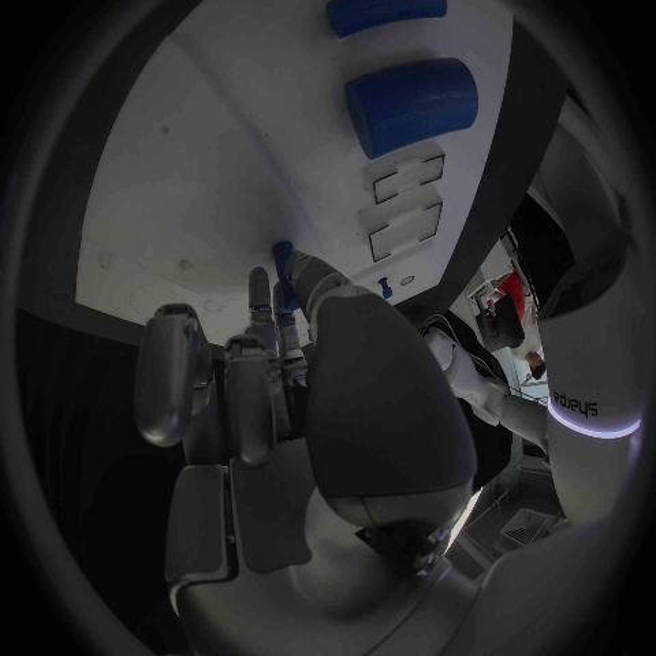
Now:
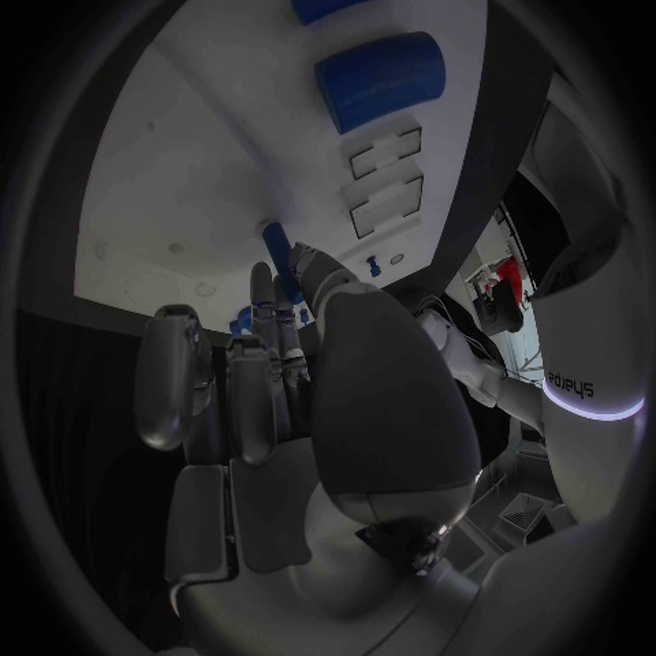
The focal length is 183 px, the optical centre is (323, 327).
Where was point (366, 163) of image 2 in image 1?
[389, 187]
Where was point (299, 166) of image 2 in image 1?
[320, 186]
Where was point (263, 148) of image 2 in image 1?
[284, 164]
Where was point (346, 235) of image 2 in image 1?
[360, 257]
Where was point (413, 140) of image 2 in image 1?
[435, 166]
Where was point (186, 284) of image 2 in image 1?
[193, 300]
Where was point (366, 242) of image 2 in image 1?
[380, 264]
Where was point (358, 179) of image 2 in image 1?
[379, 204]
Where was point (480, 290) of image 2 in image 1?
[482, 306]
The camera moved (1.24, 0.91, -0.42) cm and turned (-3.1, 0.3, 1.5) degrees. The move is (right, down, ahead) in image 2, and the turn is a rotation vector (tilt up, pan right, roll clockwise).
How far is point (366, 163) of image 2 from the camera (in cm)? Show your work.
In image 1: (389, 187)
Lens distortion: too large to triangulate
Depth by eye ≈ 11.0 cm
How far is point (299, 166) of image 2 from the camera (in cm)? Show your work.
In image 1: (320, 186)
Lens distortion: too large to triangulate
Depth by eye ≈ 11.1 cm
